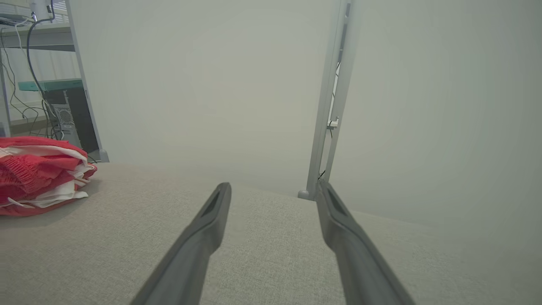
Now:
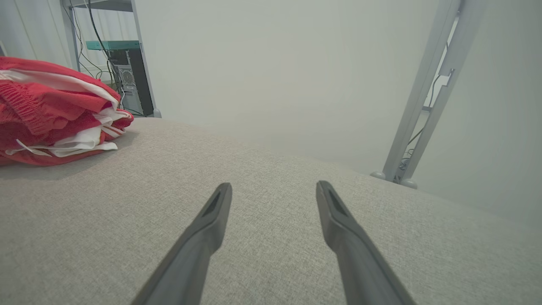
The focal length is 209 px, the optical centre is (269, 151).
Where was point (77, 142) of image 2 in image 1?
[58, 195]
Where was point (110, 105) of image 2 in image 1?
[81, 162]
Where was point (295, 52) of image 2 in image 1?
[231, 103]
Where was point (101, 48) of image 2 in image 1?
[38, 89]
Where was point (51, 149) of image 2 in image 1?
[35, 202]
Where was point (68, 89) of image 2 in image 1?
[49, 154]
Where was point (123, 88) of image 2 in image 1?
[60, 127]
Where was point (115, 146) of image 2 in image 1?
[86, 194]
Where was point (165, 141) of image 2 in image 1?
[127, 185]
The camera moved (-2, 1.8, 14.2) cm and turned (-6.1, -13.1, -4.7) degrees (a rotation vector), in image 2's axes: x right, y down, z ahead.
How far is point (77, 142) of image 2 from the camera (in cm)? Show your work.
Same point in image 1: (58, 195)
Lens distortion: too large to triangulate
Depth by eye ≈ 25.6 cm
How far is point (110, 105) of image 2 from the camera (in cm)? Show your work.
Same point in image 1: (81, 162)
Lens distortion: too large to triangulate
Depth by eye ≈ 28.8 cm
